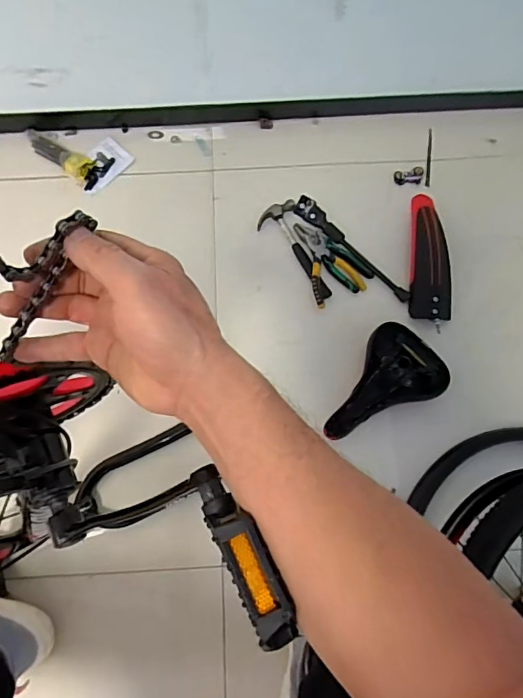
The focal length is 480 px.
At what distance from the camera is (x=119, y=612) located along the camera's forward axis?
31.52 inches

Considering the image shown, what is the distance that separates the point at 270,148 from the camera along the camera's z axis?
1033 millimetres

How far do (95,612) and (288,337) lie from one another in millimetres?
575

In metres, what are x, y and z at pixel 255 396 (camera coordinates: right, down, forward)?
(-0.004, 0.028, 0.281)

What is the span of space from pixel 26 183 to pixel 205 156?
1.250ft

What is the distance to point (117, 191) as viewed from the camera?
1.031 metres

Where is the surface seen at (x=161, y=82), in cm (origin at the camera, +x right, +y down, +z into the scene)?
(-20.7, -55.0, 99.6)

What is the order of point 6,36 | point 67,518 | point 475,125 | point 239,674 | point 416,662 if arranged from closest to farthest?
point 416,662, point 67,518, point 239,674, point 6,36, point 475,125

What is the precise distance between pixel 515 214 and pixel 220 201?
62.3cm

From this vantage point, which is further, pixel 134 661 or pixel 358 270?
pixel 358 270

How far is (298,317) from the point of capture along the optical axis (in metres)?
0.921

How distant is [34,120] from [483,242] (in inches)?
40.80

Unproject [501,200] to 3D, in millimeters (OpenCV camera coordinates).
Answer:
(512, -317, 1027)

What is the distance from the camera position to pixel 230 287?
950mm

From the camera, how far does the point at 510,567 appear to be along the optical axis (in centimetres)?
73.0

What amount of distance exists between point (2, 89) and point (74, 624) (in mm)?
993

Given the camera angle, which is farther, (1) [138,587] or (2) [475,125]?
(2) [475,125]

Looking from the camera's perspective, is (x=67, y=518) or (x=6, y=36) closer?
(x=67, y=518)

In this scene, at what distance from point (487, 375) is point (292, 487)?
1005mm

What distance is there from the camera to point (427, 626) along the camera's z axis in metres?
0.229

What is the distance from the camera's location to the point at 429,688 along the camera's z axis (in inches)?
8.97

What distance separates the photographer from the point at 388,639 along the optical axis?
0.237 meters

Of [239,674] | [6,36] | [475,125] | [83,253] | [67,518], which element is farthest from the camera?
[475,125]
